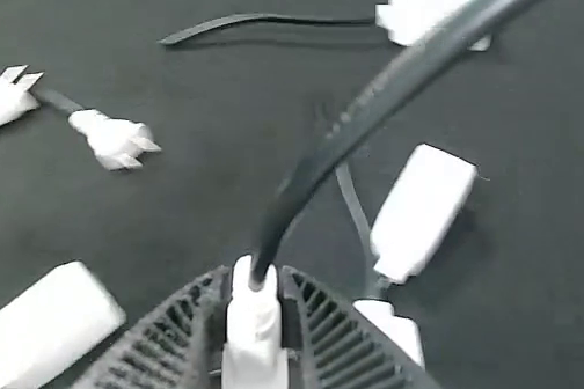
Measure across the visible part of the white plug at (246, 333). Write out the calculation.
Actual span ≈ 1.2 cm
Endpoints: (226, 333), (280, 333)
Apparent span = 280 - 226 = 54 px
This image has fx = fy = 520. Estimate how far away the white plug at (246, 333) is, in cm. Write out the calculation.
Depth = focal length * actual span / apparent span = 520 * 1.2 / 54 = 11.6 cm
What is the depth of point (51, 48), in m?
0.312
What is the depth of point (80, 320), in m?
0.200
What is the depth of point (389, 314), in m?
0.194
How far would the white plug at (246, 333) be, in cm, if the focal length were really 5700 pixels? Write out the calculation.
Depth = focal length * actual span / apparent span = 5700 * 1.2 / 54 = 126.7 cm
